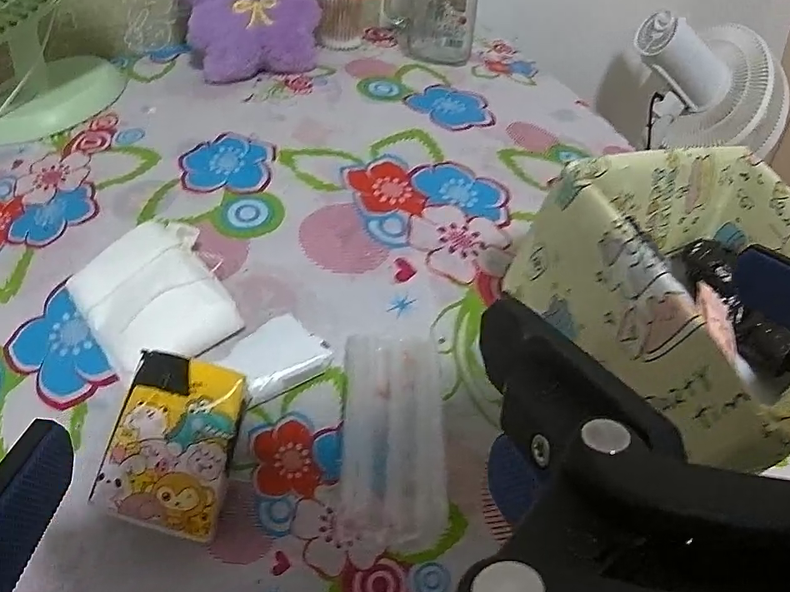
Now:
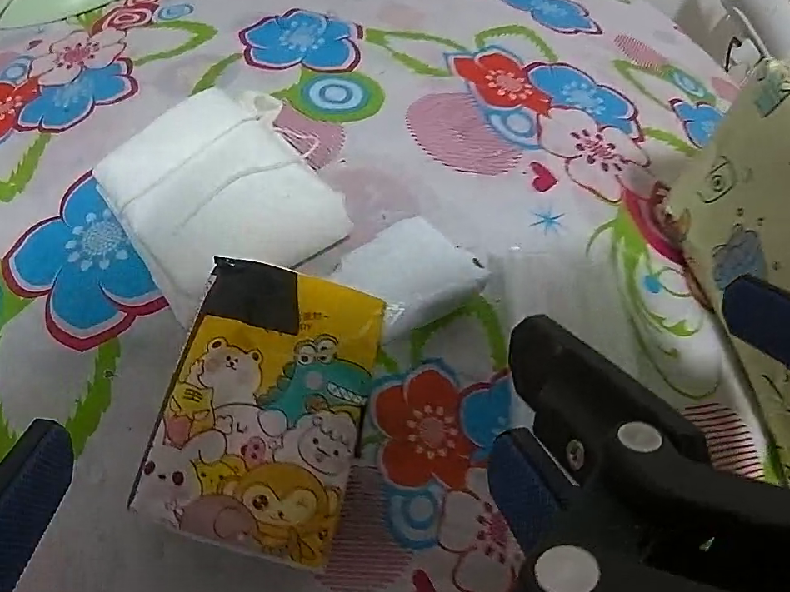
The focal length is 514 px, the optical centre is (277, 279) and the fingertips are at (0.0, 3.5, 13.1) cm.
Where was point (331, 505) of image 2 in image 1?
[208, 499]
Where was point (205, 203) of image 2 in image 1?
[141, 310]
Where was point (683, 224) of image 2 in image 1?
[517, 297]
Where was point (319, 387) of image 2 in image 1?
[200, 428]
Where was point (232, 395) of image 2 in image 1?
[150, 433]
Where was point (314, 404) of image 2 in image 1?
[197, 438]
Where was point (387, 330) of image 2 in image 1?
[257, 393]
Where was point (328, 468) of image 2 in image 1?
[206, 476]
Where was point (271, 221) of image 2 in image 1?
[184, 322]
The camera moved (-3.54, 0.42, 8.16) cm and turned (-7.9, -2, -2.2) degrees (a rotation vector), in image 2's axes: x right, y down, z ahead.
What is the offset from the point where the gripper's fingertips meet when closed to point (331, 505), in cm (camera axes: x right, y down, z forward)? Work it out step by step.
Match in image 1: (208, 499)
Lens distortion: too large to triangulate
Estimated depth ≈ 11.2 cm
Right of the camera ≈ 1.3 cm
Down from the camera ≈ 5.3 cm
From the fingertips = (right, down, depth) - fingertips = (1.3, 5.3, 11.2) - (0.0, 3.5, 13.1) = (1.3, 1.8, -1.9) cm
Between the fingers? maybe
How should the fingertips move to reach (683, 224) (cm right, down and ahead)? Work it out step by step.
Match in image 1: (517, 297)
Lens distortion: too large to triangulate
Estimated depth ≈ 16.8 cm
Right of the camera ≈ 17.4 cm
Down from the camera ≈ -2.4 cm
From the fingertips = (right, down, depth) - fingertips = (17.4, -2.4, 16.8) - (0.0, 3.5, 13.1) = (17.4, -5.9, 3.7) cm
Between the fingers? no
